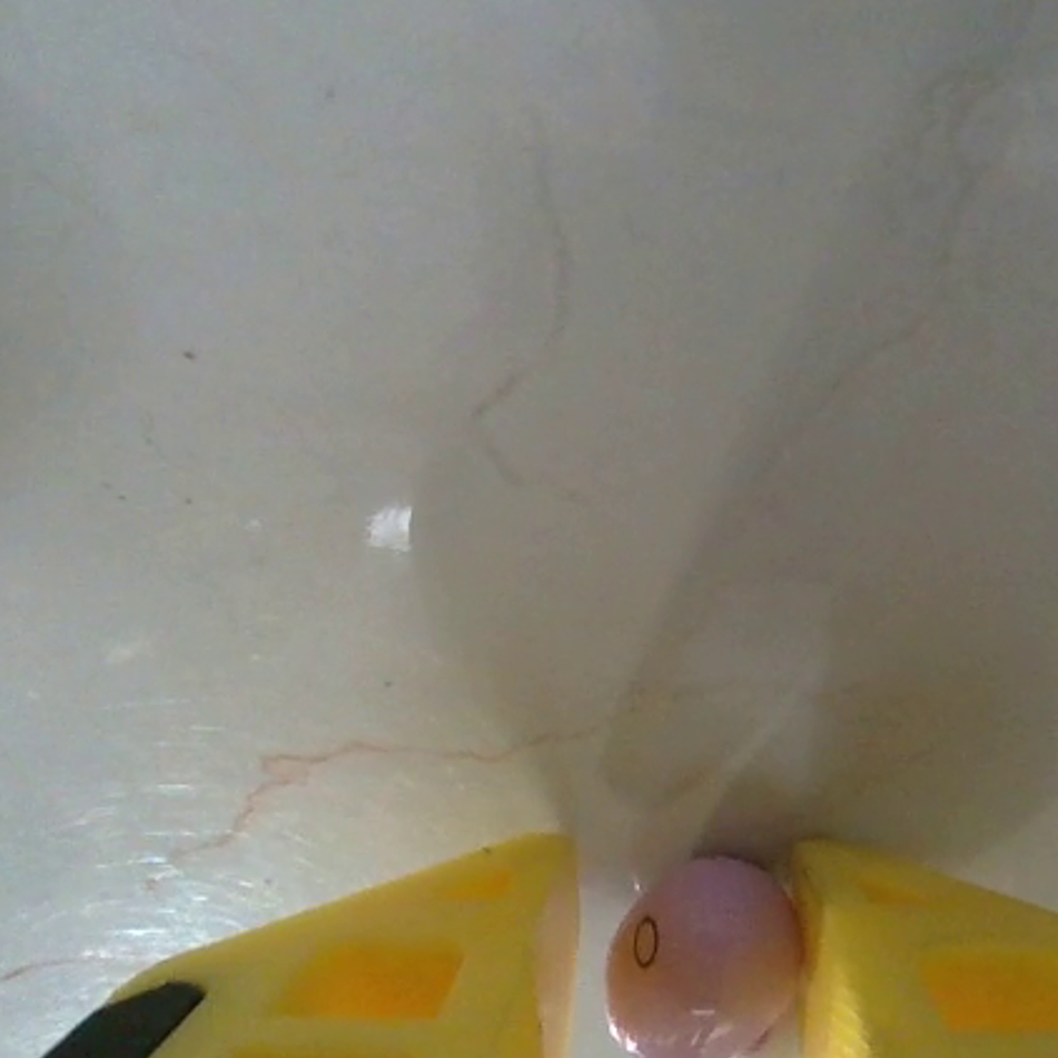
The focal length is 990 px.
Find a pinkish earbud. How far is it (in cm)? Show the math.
Position in the image: (708, 953)
Edges: (607, 963), (801, 963)
Size in pixels = 801 − 607 = 194 px
Physical size ≈ 1.7 cm
Distance = focal length × physical size ÷ size in pixels = 990 × 1.7 ÷ 194 = 8.7 cm
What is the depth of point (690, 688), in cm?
8.0
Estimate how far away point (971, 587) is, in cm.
7.2
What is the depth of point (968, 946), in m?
0.070
